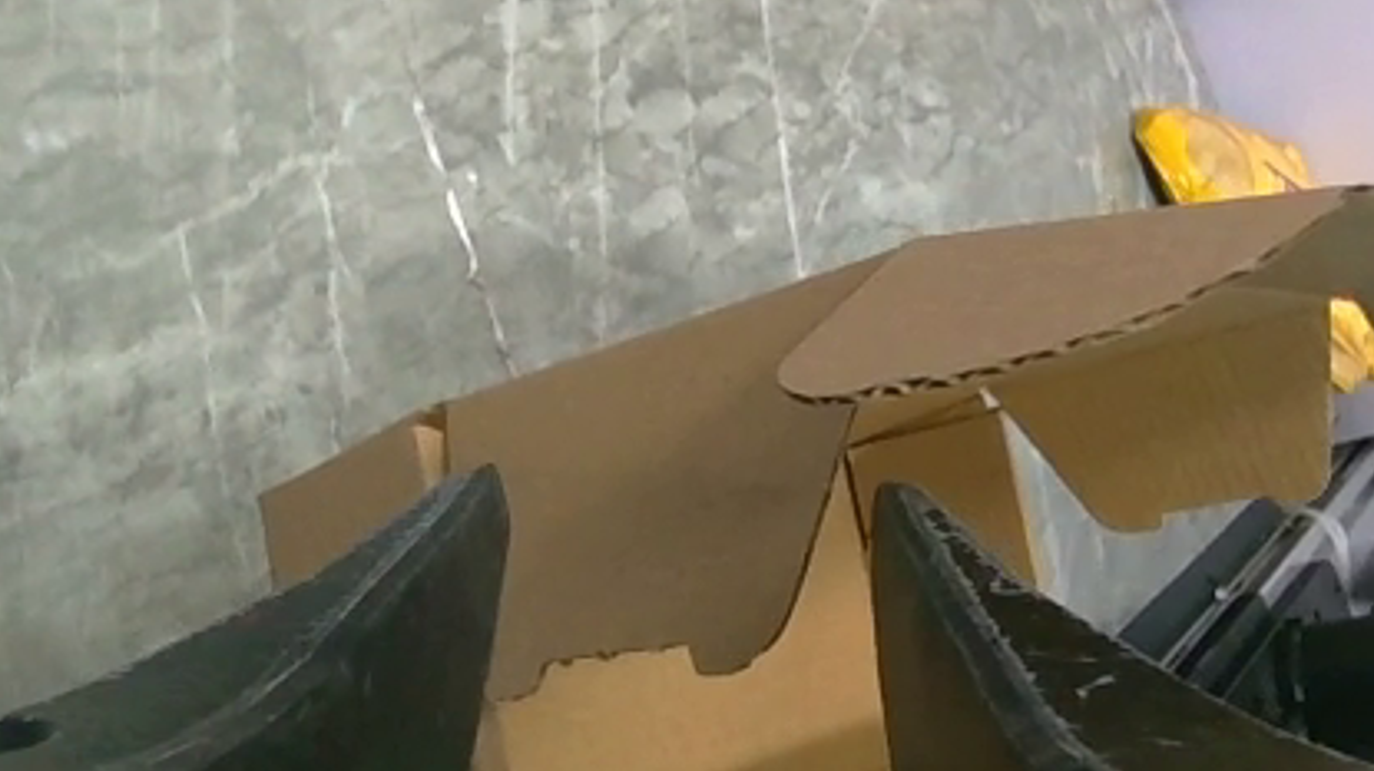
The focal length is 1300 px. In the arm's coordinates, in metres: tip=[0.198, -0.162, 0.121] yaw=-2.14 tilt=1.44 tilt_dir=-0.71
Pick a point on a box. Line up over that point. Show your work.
Box: pixel (673, 541)
Where the gripper would land: (205, 665)
Gap right in the image ≈ 0.015 m
Gap up in the image ≈ 0.004 m
Image right, in the arm's axes = (cos(yaw), sin(yaw)) = (cos(-2.14), sin(-2.14)) = (-0.539, -0.842)
Image up, in the arm's axes = (-sin(yaw), cos(yaw)) = (0.842, -0.539)
Move = gap right × image right + gap up × image up = 0.015 × (-0.539, -0.842) + 0.004 × (0.842, -0.539) = (-0.005, -0.015) m
New position = tip + move = (0.198, -0.162) + (-0.005, -0.015) = (0.193, -0.177) m
Distance to move = √((-0.005)² + (-0.015)²) = 0.016 m
Lined up to begin with (within 0.02 m)? 0.016 < 0.02, so yes
